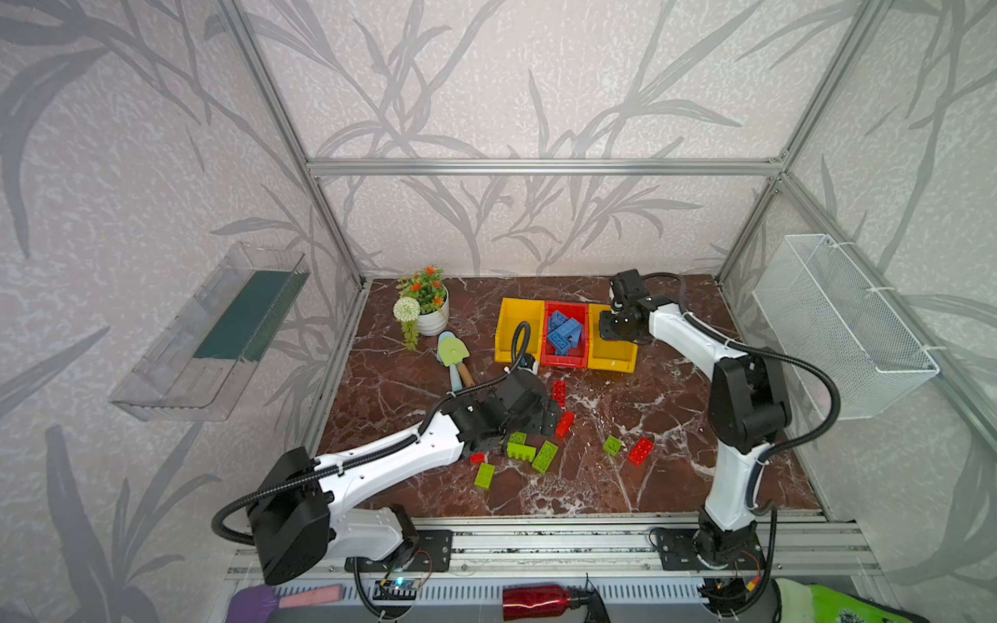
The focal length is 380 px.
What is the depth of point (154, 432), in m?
0.595
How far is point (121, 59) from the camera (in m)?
0.540
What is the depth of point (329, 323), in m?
1.127
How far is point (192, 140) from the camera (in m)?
0.657
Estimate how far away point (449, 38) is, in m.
0.771
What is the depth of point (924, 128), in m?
0.650
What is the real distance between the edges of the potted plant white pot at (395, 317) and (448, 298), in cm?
14.8
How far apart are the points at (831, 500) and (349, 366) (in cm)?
119.7
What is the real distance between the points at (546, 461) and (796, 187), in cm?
88.1
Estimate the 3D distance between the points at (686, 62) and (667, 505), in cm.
93.8
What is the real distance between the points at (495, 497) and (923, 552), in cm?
76.3
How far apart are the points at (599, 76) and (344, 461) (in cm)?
87.0
